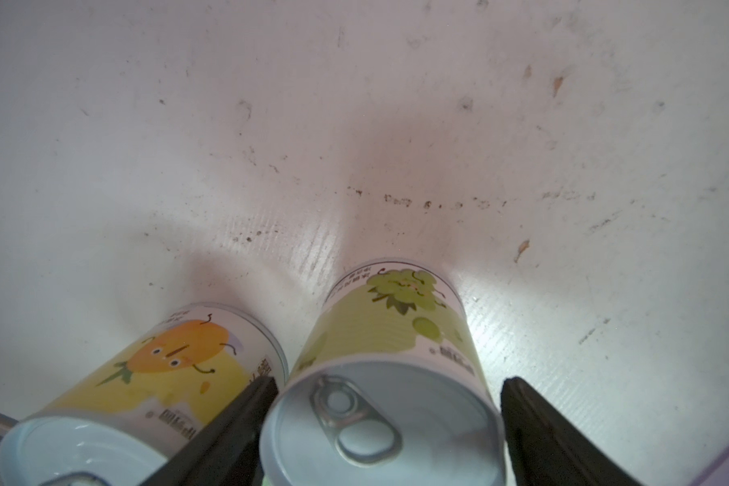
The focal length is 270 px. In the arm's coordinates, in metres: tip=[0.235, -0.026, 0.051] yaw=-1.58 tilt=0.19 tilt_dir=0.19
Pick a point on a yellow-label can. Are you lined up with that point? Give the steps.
Yellow-label can: pixel (179, 357)
Spot straight below the gripper: (388, 392)
Error right in the picture ≈ -0.083 m
Error up in the picture ≈ 0.002 m
Picture right, in the arm's axes = (cos(yaw), sin(yaw)) = (cos(-1.58), sin(-1.58)) = (-0.009, -1.000)
Picture up, in the arm's axes = (-sin(yaw), cos(yaw)) = (1.000, -0.009)
Move = error right × picture right + error up × picture up = -0.083 × (-0.009, -1.000) + 0.002 × (1.000, -0.009) = (0.003, 0.083) m
Goal = tip + move = (0.235, -0.026) + (0.003, 0.083) = (0.238, 0.057) m
Length of the move = √(0.003² + 0.083²) = 0.083 m
Lined up (within 0.02 m)? 0.083 ≥ 0.02, so no
